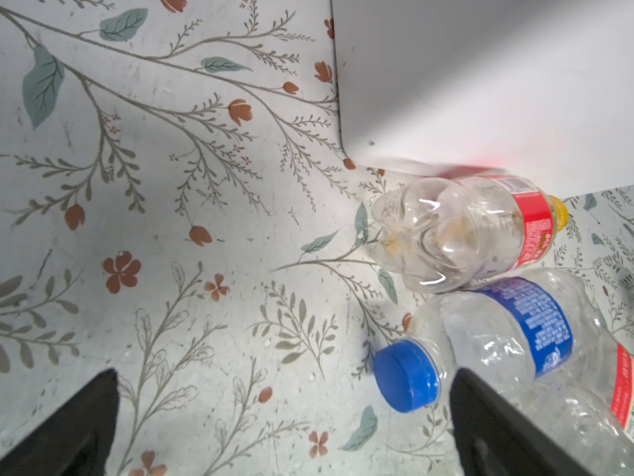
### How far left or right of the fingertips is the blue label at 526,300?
14.6 centimetres to the right

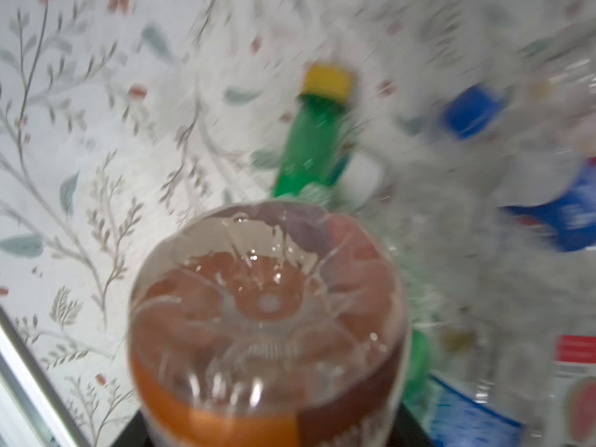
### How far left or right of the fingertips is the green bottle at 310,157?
2.1 centimetres to the right

